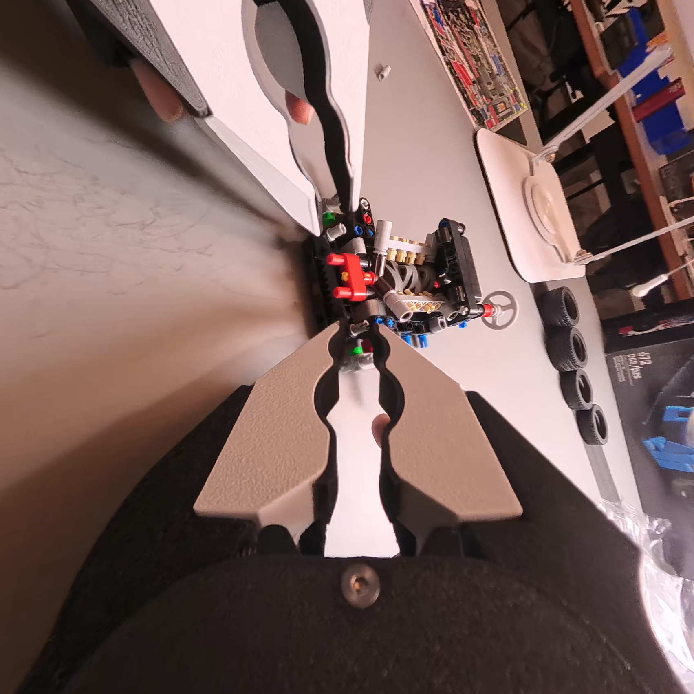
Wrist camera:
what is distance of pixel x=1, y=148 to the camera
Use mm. 114 millimeters
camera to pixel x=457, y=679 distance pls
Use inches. 1.5 inches
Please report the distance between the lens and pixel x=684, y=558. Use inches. 14.1 inches
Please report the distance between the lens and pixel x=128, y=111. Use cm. 14.1 centimeters
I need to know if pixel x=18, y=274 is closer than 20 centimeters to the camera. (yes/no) Yes
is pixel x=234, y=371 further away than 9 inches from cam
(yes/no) No
